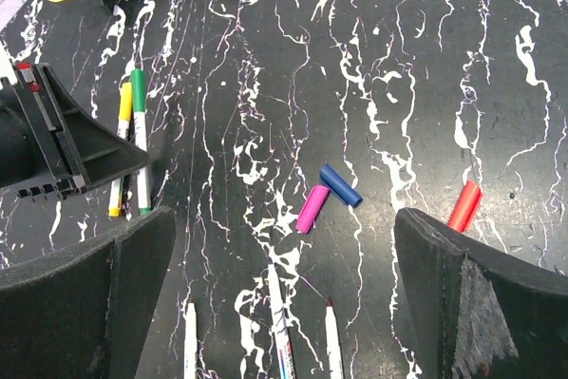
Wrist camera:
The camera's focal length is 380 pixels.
forward distance from fingertips along the approach axis to the magenta plastic cap at (319, 192): 10.2 cm
the blue plastic cap at (336, 183) along-axis offset from the gripper tips: 10.5 cm
the magenta plastic cap at (319, 192) left or right of hand: right
lateral correction for the blue plastic cap at (336, 183): right
